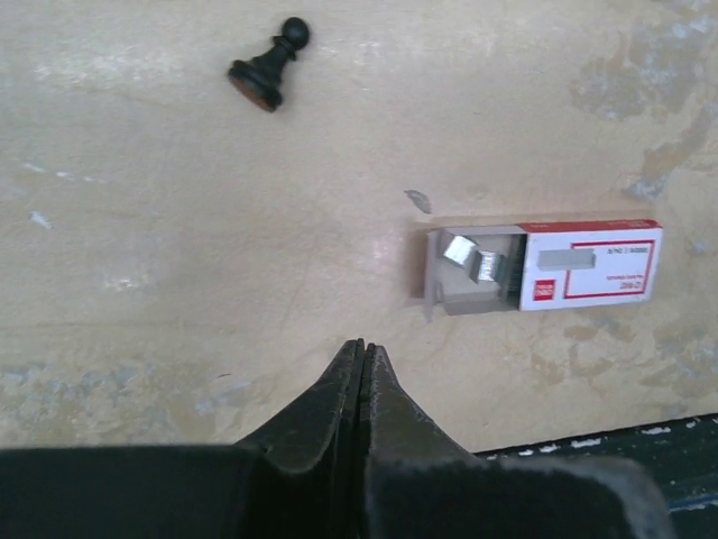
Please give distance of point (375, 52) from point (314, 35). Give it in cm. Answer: 2.3 centimetres.
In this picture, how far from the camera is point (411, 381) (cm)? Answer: 23.6 centimetres.
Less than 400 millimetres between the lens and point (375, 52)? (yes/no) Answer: Yes.
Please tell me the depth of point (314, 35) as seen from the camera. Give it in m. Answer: 0.179 metres.
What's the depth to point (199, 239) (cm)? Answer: 19.9 centimetres.
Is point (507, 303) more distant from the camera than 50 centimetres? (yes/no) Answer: No.
